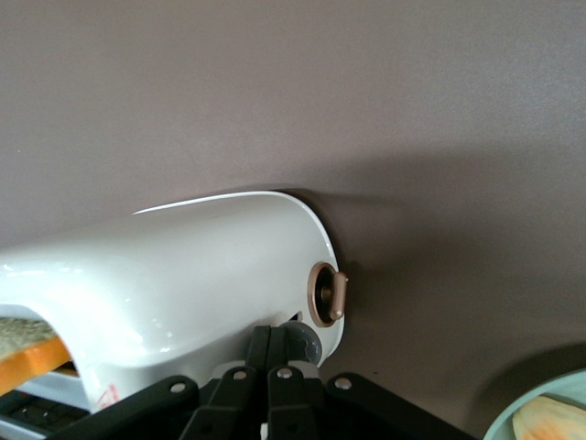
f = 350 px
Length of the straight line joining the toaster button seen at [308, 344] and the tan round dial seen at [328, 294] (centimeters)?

About 5.9cm apart.

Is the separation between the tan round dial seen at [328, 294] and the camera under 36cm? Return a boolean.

true

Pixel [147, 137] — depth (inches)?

Close to 12.7in.

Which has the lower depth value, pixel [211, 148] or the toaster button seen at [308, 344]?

The toaster button seen at [308, 344] is nearer.

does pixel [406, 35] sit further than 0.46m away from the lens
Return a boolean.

false

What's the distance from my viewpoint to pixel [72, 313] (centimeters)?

The camera is 13.6cm from pixel [72, 313].

